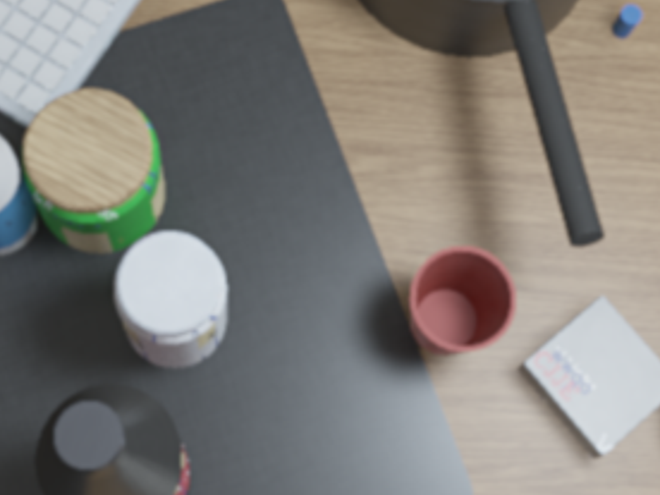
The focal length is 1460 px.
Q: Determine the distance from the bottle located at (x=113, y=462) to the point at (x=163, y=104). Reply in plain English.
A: The bottle located at (x=113, y=462) and the point at (x=163, y=104) sit about 38.5 centimeters from each other.
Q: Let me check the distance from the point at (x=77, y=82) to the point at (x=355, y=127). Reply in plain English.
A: The distance of the point at (x=77, y=82) from the point at (x=355, y=127) is about 19.5 centimeters.
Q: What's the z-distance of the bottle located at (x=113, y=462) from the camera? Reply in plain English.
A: The picture puts the bottle located at (x=113, y=462) at a depth of 68.6 centimeters.
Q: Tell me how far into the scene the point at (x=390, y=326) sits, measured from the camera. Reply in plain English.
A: From the look of it, the point at (x=390, y=326) is 99.1 centimeters from the camera.
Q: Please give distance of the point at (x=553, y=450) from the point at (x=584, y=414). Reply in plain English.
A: From the point at (x=553, y=450) to the point at (x=584, y=414) it is 3.8 centimeters.
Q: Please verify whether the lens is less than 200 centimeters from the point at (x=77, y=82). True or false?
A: True
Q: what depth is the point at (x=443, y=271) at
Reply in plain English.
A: Measured from the camera, the point at (x=443, y=271) is 95.8 centimeters away.
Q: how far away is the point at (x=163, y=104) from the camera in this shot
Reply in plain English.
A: Along the camera's viewing axis, the point at (x=163, y=104) is 101.5 centimeters out.
